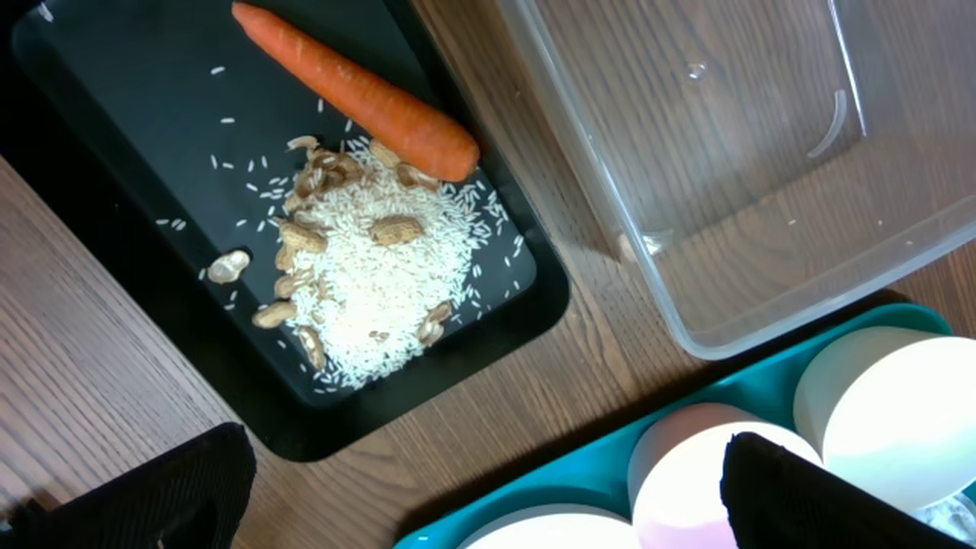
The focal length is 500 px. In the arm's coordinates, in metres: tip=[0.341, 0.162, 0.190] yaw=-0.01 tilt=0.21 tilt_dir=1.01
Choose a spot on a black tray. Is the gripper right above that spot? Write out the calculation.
Black tray: at (93, 183)
Going straight down, the gripper lands at: (450, 243)
Gap right in the image ≈ -0.180 m
Gap up in the image ≈ 0.034 m
Image right, in the arm's axes = (cos(yaw), sin(yaw)) = (cos(-0.01), sin(-0.01)) = (1.000, -0.010)
Image up, in the arm's axes = (-sin(yaw), cos(yaw)) = (0.010, 1.000)
Move = gap right * image right + gap up * image up = -0.180 * (1.000, -0.010) + 0.034 * (0.010, 1.000) = (-0.180, 0.036) m
New position = tip + move = (0.341, 0.162) + (-0.180, 0.036) = (0.161, 0.198) m
Distance to move = sqrt((-0.180)^2 + 0.036^2) = 0.184 m
Lined up (within 0.02 m)? 0.184 >= 0.02, so no
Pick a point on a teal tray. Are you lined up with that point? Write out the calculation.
Teal tray: at (610, 458)
Going straight down, the gripper lands at: (450, 243)
Gap right in the image ≈ 0.105 m
Gap up in the image ≈ -0.148 m
Image right, in the arm's axes = (cos(yaw), sin(yaw)) = (cos(-0.01), sin(-0.01)) = (1.000, -0.010)
Image up, in the arm's axes = (-sin(yaw), cos(yaw)) = (0.010, 1.000)
Move = gap right * image right + gap up * image up = 0.105 * (1.000, -0.010) + (-0.148) * (0.010, 1.000) = (0.104, -0.149) m
New position = tip + move = (0.341, 0.162) + (0.104, -0.149) = (0.445, 0.013) m
Distance to move = sqrt(0.104^2 + (-0.149)^2) = 0.182 m
Lined up (within 0.02 m)? 0.182 >= 0.02, so no
